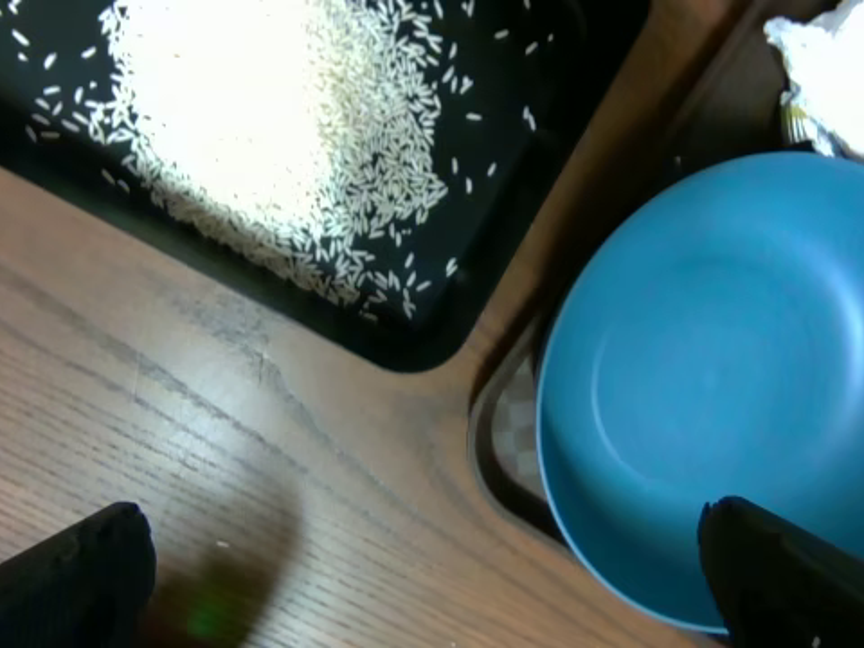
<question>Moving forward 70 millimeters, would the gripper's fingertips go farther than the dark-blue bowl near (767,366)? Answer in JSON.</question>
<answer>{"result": false}</answer>
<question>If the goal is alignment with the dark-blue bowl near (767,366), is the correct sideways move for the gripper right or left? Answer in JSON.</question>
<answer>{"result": "right"}</answer>
